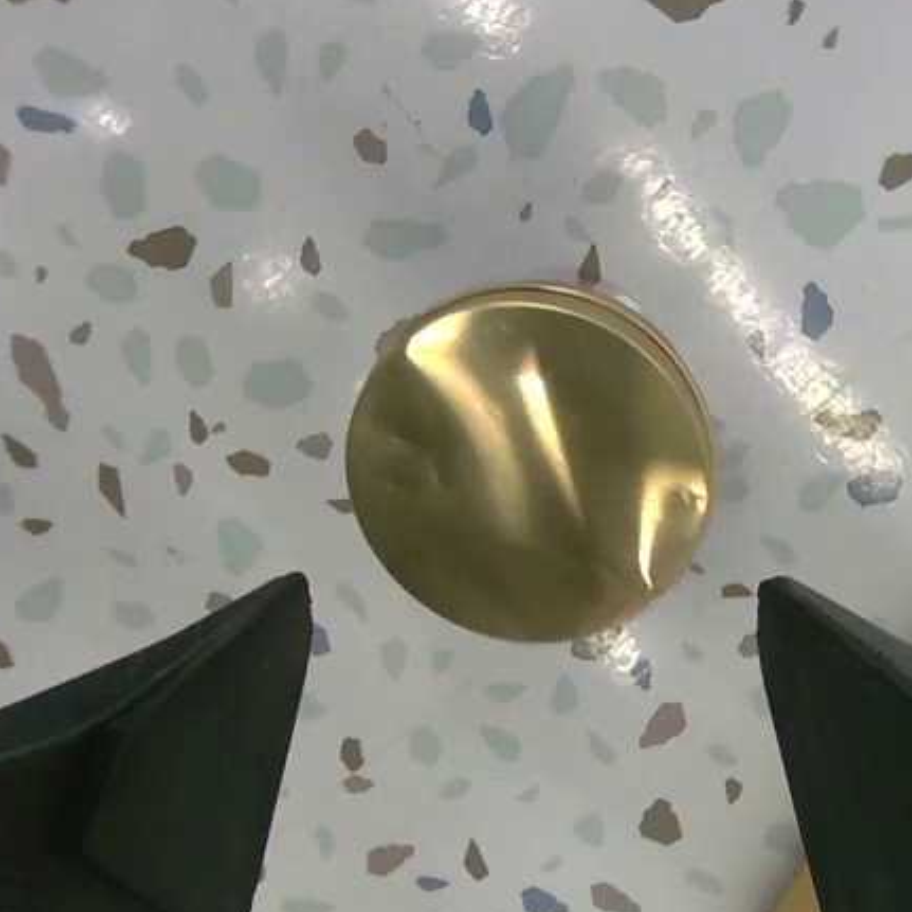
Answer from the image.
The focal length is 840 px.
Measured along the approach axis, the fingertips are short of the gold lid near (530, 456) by 4.2 centimeters.
